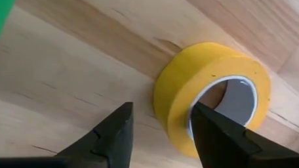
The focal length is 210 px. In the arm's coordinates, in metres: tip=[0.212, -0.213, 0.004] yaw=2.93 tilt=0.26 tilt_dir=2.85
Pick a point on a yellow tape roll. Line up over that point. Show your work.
Yellow tape roll: at (213, 97)
Where the gripper would land: (165, 109)
Offset right in the picture ≈ 0.039 m
Offset up in the picture ≈ -0.007 m, after correcting for the viewing angle (in raw pixels, the point is above the landing spot)
Picture right, in the arm's axes = (cos(yaw), sin(yaw)) = (cos(2.93), sin(2.93)) = (-0.978, 0.210)
Picture up, in the arm's axes = (-sin(yaw), cos(yaw)) = (-0.210, -0.978)
Move = offset right × picture right + offset up × picture up = 0.039 × (-0.978, 0.210) + (-0.007) × (-0.210, -0.978) = (-0.037, 0.015) m
Target = tip + move = (0.212, -0.213) + (-0.037, 0.015) = (0.175, -0.198) m
Distance to move = √((-0.037)² + 0.015²) = 0.040 m
Lined up already (within 0.02 m)? 0.040 ≥ 0.02, so no
